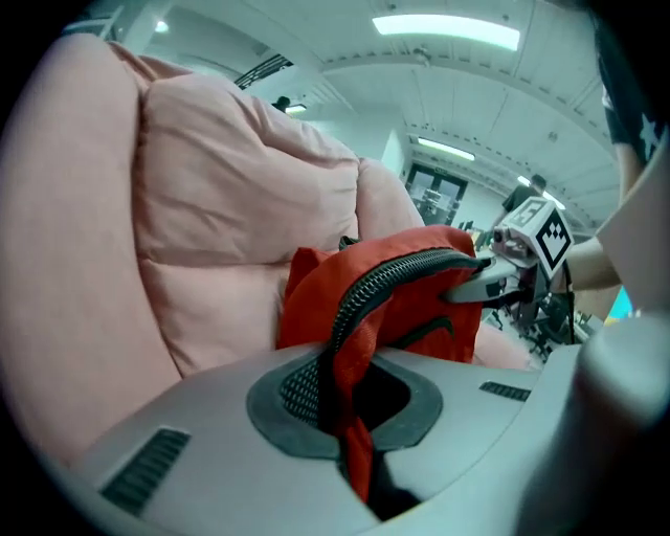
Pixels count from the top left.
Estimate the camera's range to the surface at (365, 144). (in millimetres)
~2728 millimetres.
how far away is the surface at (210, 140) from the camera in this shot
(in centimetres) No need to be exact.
~9 centimetres.
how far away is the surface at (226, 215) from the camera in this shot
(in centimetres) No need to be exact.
~12 centimetres.
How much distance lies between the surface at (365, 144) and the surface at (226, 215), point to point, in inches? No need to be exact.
~143 inches.
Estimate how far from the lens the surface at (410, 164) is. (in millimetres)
~4294 millimetres.
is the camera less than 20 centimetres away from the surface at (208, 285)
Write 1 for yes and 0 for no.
1
